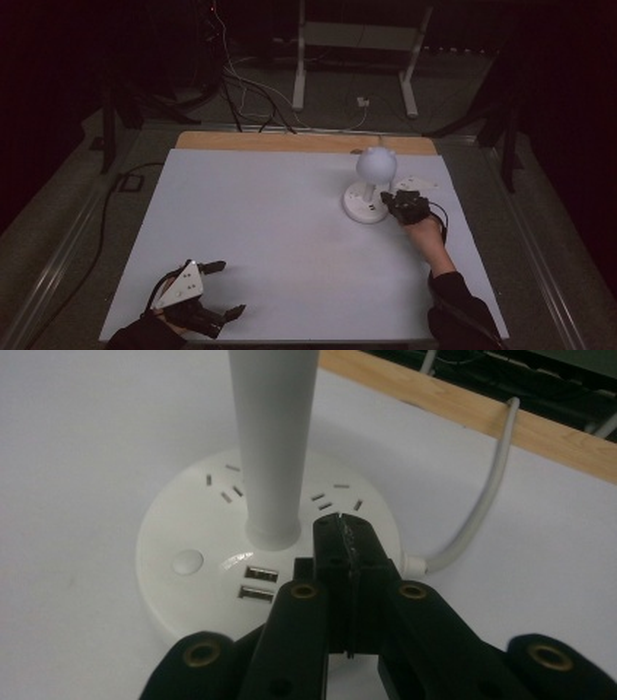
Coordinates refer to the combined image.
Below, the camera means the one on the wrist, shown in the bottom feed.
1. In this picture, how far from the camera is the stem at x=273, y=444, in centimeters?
approximately 9.3 cm
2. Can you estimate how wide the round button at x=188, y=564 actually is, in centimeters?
approximately 1.2 cm
